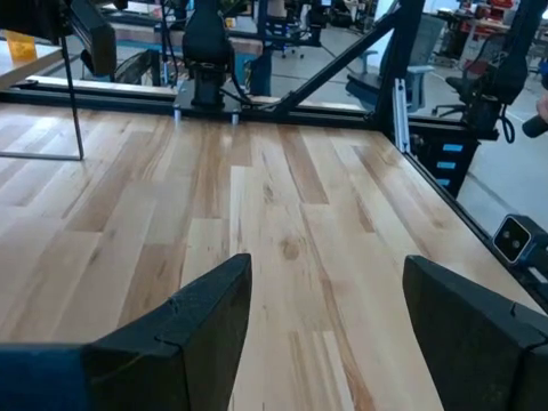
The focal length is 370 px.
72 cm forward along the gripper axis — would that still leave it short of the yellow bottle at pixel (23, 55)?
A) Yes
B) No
B
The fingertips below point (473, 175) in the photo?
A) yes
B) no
A
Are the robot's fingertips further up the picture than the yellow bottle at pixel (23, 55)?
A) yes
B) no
B
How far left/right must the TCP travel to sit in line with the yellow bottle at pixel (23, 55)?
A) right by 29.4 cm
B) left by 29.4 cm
B
